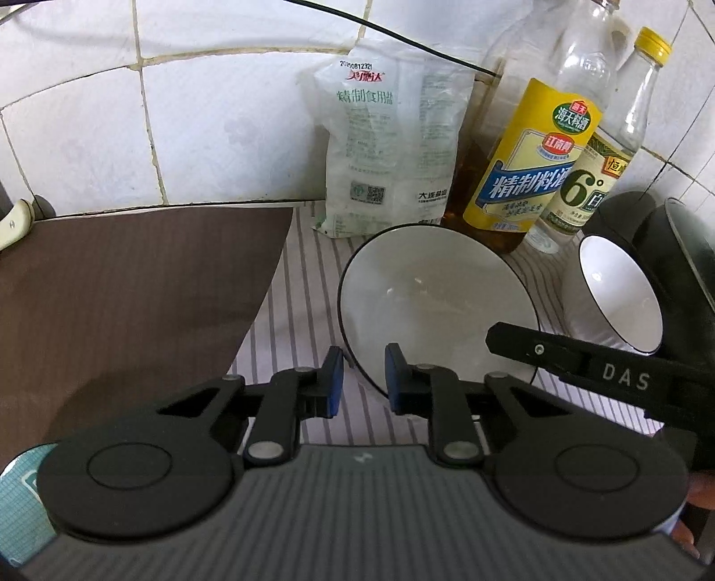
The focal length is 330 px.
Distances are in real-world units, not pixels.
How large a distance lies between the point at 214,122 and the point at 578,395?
13.97 inches

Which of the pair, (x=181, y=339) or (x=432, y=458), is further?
(x=181, y=339)

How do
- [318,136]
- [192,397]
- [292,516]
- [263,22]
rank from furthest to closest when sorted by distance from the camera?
[318,136]
[263,22]
[192,397]
[292,516]

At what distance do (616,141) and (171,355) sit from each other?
368 millimetres

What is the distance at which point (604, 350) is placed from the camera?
0.345 feet

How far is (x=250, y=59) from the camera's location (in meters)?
0.176

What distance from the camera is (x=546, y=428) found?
0.062m

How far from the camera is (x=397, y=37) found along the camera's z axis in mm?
171

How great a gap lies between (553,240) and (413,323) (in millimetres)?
199

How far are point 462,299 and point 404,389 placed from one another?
115mm

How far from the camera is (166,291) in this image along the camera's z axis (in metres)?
0.207

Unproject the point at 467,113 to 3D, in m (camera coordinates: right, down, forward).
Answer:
(0.081, -0.126, 0.225)

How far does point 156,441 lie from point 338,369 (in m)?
0.073

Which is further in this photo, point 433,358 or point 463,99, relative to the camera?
point 463,99

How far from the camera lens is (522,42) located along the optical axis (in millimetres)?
171

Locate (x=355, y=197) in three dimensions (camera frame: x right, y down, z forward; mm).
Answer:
(-4, -56, 228)

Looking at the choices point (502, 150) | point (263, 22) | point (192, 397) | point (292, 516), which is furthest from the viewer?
point (502, 150)

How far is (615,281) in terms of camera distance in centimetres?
25.7

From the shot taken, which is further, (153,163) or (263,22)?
(153,163)

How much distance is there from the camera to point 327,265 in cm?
24.6

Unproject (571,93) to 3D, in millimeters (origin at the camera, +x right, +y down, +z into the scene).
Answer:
(133, -117, 157)

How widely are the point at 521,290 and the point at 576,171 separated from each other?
0.146 metres

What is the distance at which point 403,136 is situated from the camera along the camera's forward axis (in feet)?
0.693
